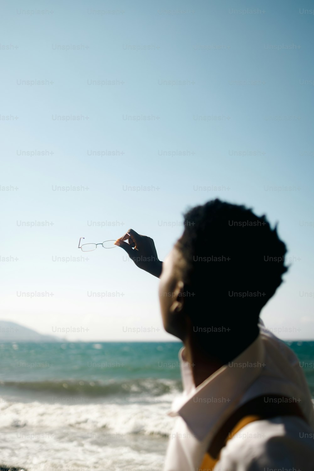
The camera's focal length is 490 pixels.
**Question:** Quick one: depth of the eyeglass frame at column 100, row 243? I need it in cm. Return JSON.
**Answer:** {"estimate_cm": 113.7}

